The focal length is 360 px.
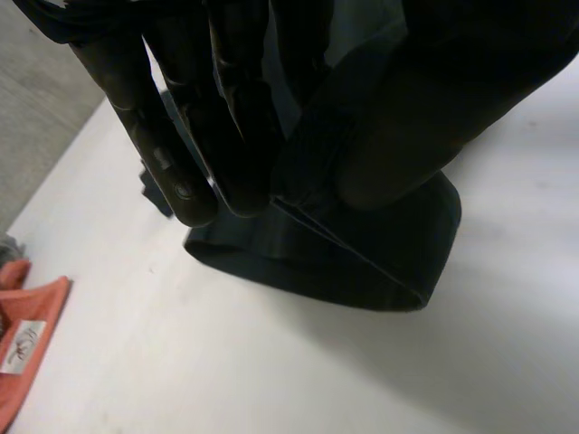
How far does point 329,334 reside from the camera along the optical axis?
0.182m

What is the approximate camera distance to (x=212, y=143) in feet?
0.395

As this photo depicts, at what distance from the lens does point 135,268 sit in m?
0.323

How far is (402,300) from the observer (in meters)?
0.167

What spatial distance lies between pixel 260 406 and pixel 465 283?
0.120 m

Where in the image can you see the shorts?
(363, 262)

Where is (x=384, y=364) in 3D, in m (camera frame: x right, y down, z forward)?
(0.042, 0.065, 0.160)

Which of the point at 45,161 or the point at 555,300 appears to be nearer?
the point at 555,300

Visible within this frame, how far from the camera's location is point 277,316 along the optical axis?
0.679 ft

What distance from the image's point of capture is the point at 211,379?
21.1cm

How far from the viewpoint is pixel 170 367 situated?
235mm

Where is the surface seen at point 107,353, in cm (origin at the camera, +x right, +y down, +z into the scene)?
(-14.6, 10.7, 28.2)

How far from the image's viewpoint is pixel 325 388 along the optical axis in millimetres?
169

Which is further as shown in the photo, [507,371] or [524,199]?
[524,199]

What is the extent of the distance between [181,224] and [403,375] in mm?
227

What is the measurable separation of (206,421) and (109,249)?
0.784 feet

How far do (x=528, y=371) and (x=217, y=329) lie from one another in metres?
0.167

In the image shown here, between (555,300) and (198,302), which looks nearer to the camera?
(555,300)
